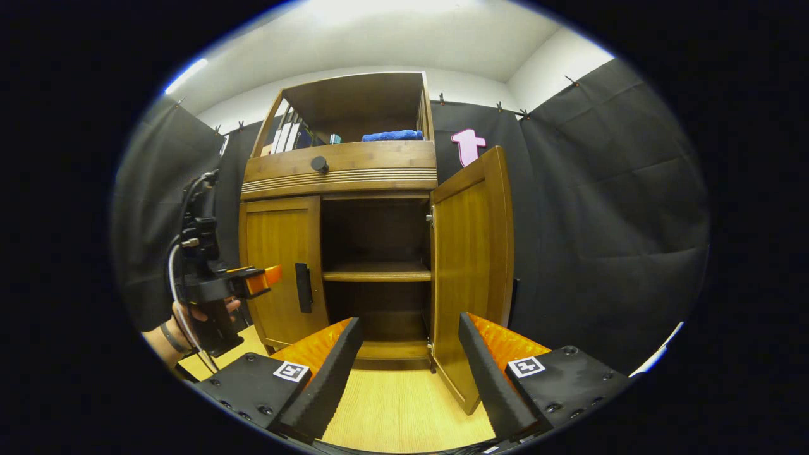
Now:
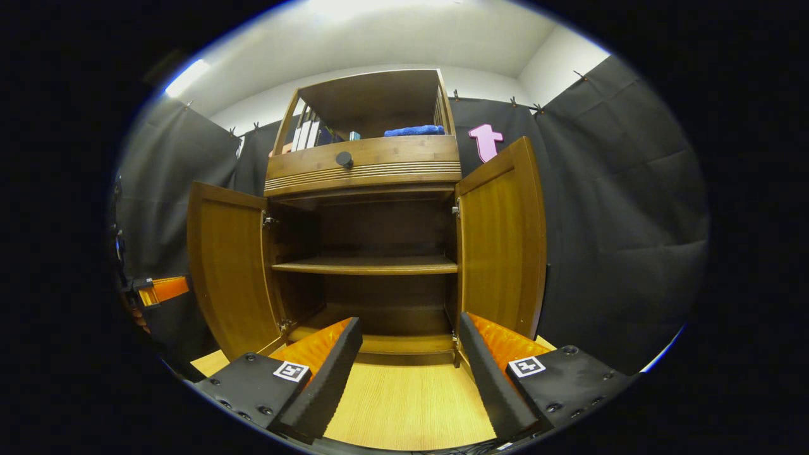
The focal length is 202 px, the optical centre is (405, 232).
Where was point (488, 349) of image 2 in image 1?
on the gripper
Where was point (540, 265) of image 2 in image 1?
moved
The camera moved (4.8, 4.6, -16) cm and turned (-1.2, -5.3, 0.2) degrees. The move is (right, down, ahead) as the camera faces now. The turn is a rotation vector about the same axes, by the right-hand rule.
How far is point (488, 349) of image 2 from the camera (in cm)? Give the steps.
In image 1: it moves with the camera, so can't triangulate
Depth ~ 9.1 cm
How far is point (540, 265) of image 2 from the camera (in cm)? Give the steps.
In image 1: it moved, so can't triangulate
Depth ~ 18.0 cm
